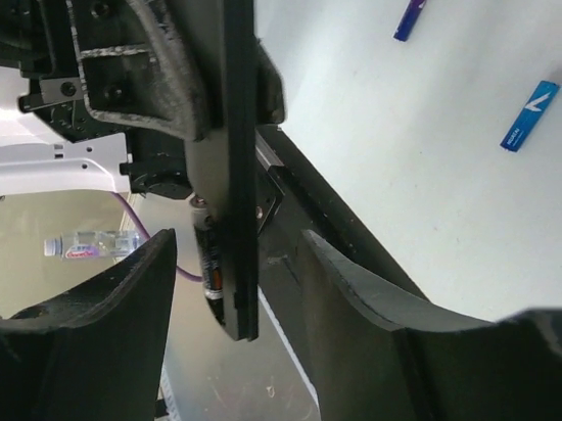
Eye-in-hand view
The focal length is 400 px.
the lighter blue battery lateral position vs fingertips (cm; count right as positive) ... 17.7
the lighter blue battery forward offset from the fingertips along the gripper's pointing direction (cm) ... 10.6
